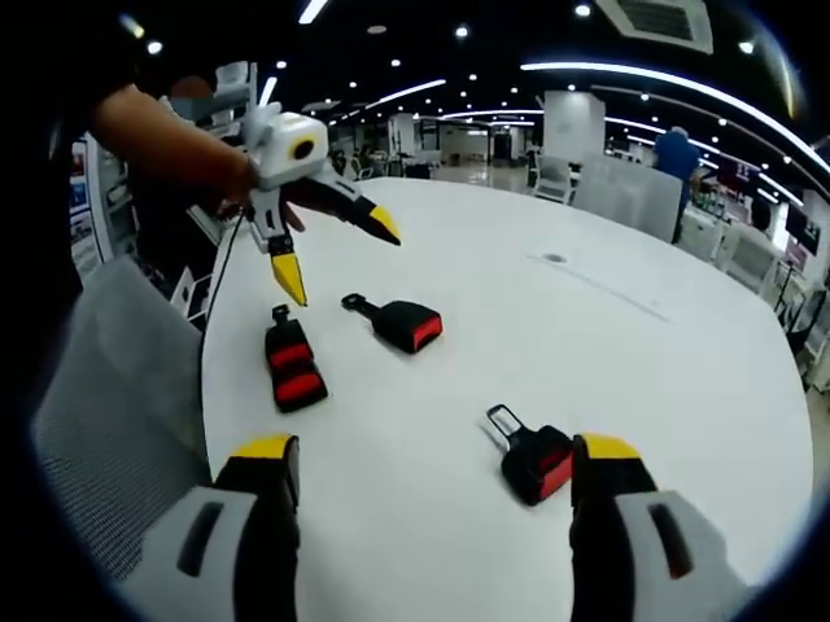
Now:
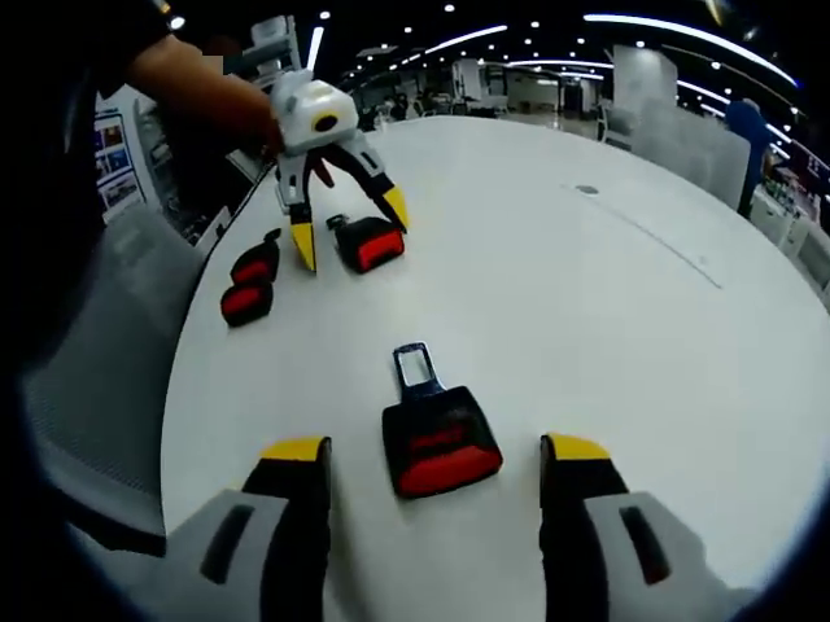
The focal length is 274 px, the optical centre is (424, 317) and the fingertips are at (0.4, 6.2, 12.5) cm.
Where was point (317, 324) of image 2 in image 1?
[390, 402]
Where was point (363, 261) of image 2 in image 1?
[415, 344]
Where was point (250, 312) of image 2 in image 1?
[310, 397]
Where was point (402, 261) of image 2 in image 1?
[441, 339]
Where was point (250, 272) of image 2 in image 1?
[289, 356]
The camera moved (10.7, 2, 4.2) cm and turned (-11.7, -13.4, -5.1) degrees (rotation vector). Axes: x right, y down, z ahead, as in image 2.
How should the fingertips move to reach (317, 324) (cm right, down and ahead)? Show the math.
In image 1: (390, 402)
Lens distortion: small
Corrected for the turn = (390, 402) rotated by (11.7, 13.4, 5.1) degrees = (450, 343)
Parallax in x = 450 − 317 = 133 px
Pixels from centre = 450 − 424 = 26 px
Depth = (focal length × move right − pixels from centre × move ahead) ÷ parallax = (274 × 10.7 − 26 × 4.2) ÷ 133 = (2931.8 − 109.2) ÷ 133 = 2822.6 ÷ 133 = 21.2 cm
Right of the camera ≈ -8.8 cm
Down from the camera ≈ 0.6 cm
From the fingertips = (right, down, depth) − fingertips = (-8.8, 0.6, 21.2) − (0.4, 6.2, 12.5) = (-9.2, -5.6, 8.7) cm
Would the fingertips close on that exact spot? no
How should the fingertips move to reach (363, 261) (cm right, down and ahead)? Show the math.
In image 1: (415, 344)
Lens distortion: small
Corrected for the turn = (415, 344) rotated by (11.7, 13.4, 5.1) degrees = (480, 290)
Parallax in x = 480 − 363 = 117 px
Pixels from centre = 480 − 424 = 56 px
Depth = (focal length × move right − pixels from centre × move ahead) ÷ parallax = (274 × 10.7 − 56 × 4.2) ÷ 117 = (2931.8 − 235.2) ÷ 117 = 2696.6 ÷ 117 = 23.0 cm
Right of the camera ≈ -5.3 cm
Down from the camera ≈ -4.9 cm
From the fingertips = (right, down, depth) − fingertips = (-5.3, -4.9, 23.0) − (0.4, 6.2, 12.5) = (-5.7, -11.1, 10.5) cm
Would the fingertips close on that exact spot? no
